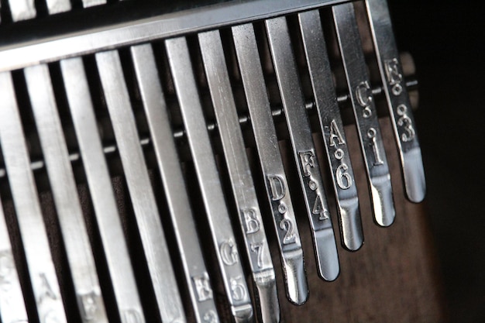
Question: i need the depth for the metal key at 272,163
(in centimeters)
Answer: 17.1 centimetres

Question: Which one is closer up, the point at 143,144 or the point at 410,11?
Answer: the point at 143,144

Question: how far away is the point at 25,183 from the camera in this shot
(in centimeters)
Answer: 16.6 centimetres

